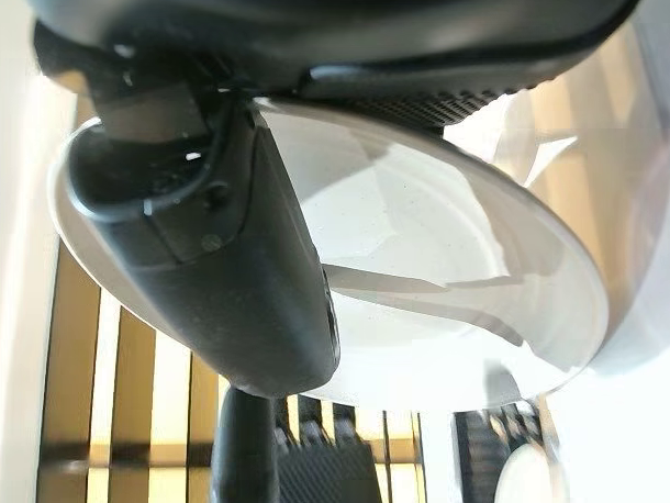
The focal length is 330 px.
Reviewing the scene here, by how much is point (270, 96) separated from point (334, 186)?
0.05 metres

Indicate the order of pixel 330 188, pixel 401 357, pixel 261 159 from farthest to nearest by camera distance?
pixel 401 357 > pixel 330 188 > pixel 261 159

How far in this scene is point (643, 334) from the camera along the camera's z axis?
0.09 metres

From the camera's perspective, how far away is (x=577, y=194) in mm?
123

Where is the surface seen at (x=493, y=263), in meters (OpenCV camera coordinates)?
(0.055, 0.004, 0.115)

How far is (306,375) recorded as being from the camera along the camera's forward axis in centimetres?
8.7

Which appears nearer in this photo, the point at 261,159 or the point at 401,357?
the point at 261,159

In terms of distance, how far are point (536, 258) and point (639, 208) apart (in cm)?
3.0

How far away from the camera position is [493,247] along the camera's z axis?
0.11 metres

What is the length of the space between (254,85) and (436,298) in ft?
0.39

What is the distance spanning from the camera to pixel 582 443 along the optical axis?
12.2 centimetres

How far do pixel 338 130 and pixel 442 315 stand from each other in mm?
108

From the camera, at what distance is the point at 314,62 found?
1.83 inches

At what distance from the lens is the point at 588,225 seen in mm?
118

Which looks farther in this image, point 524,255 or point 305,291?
point 524,255

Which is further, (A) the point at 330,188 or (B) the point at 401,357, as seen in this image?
(B) the point at 401,357

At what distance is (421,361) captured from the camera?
7.42 inches

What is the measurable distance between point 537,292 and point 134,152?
0.12 metres

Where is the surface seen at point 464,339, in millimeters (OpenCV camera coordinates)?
(65, 44, 164)

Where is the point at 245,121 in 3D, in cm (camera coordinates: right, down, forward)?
(-1.3, -2.0, 5.1)

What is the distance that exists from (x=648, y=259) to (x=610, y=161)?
34mm

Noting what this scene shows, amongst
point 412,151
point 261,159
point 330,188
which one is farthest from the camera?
point 330,188

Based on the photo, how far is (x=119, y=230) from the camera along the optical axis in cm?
4.7
